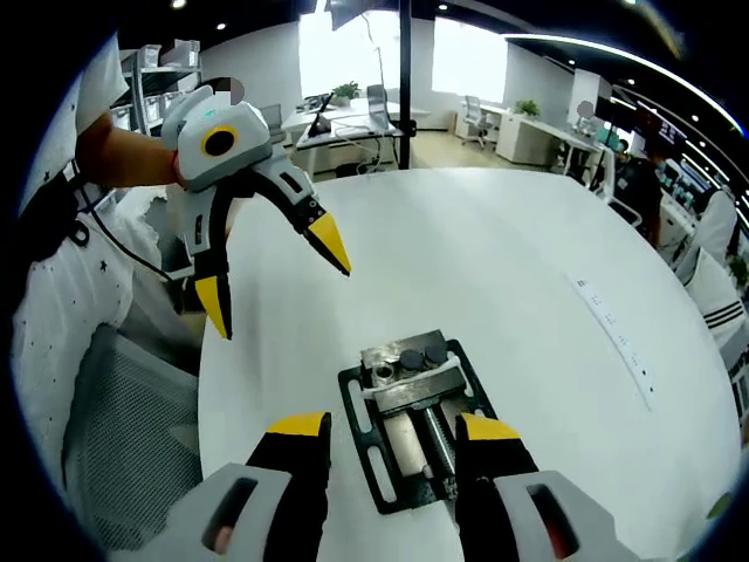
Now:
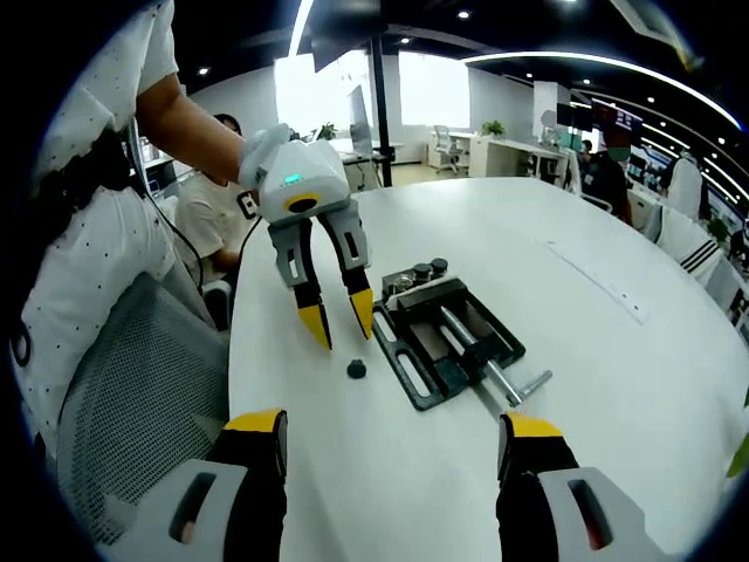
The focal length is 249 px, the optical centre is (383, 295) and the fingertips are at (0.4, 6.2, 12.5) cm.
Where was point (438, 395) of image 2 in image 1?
[403, 504]
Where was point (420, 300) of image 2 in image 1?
[401, 403]
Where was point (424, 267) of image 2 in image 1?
[414, 359]
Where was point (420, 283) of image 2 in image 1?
[405, 377]
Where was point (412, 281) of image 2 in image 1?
[394, 371]
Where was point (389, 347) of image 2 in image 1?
[359, 433]
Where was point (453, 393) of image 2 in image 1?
[422, 504]
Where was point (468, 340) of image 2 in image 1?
[447, 460]
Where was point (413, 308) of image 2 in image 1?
[391, 412]
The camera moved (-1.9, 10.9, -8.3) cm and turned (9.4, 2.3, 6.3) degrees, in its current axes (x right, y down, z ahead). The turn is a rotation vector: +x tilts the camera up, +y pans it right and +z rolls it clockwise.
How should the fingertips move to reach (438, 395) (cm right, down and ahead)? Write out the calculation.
In image 1: (403, 504)
Lens distortion: too large to triangulate
Depth by eye: about 21.0 cm
Right of the camera: about 5.0 cm
Down from the camera: about 9.1 cm
Offset = (right, down, depth) - fingertips = (5.0, 9.1, 21.0) - (0.4, 6.2, 12.5) = (4.6, 2.9, 8.5) cm
Would the fingertips close on that exact spot? no
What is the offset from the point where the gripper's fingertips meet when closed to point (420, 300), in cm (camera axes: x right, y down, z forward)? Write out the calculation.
In image 1: (401, 403)
Lens distortion: small
Corrected for the turn = (401, 403) rotated by (-9.4, -2.3, -6.3) degrees = (407, 453)
Disparity in y = 453 - 300 = 153 px
Pixels from centre = 453 - 295 = 158 px
Depth = (focal length * move down - pixels from centre * move ahead) / disparity = (249 * 10.9 - 158 * (-8.3)) / 153 = (2714.1 - (-1311.4)) / 153 = 4025.5 / 153 = 26.3 cm
Right of the camera = (x - centre x) * depth / focal length = (420 - 383) * 26.3 / 249 = 3.9 cm
Down from the camera = (y - centre y) * depth / focal length = (300 - 295) * 26.3 / 249 = 0.5 cm
Offset = (right, down, depth) - fingertips = (3.9, 0.5, 26.3) - (0.4, 6.2, 12.5) = (3.5, -5.7, 13.8) cm
Would the fingertips close on that exact spot? no
